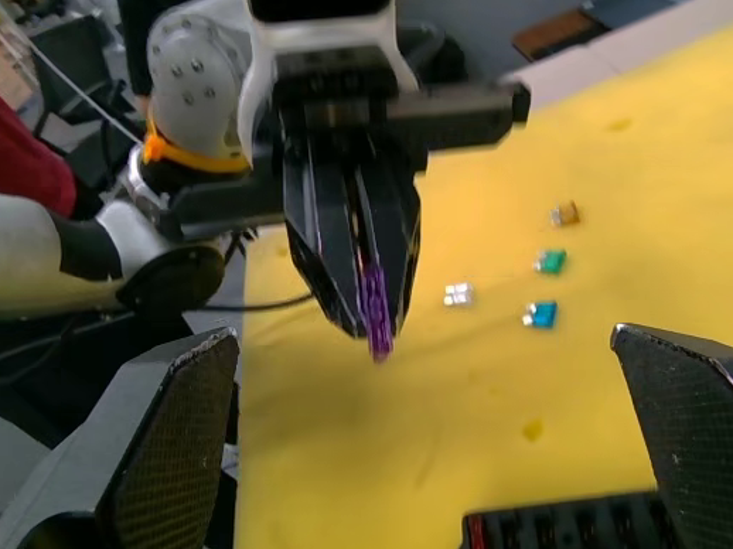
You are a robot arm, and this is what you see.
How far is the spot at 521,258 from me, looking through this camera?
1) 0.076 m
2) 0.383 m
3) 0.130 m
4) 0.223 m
2) 0.383 m
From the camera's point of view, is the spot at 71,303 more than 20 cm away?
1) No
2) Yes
2) Yes
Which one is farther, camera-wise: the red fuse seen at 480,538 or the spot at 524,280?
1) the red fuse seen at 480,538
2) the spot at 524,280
2) the spot at 524,280
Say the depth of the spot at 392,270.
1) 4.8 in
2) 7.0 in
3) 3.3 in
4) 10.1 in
1) 4.8 in
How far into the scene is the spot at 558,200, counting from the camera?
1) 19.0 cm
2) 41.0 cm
2) 41.0 cm
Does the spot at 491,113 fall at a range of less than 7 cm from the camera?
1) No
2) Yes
1) No
